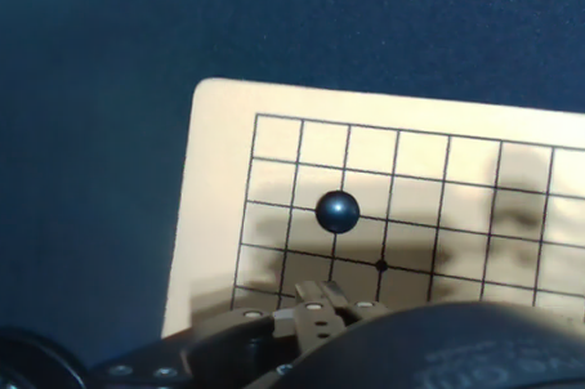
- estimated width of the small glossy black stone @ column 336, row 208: 21 millimeters.
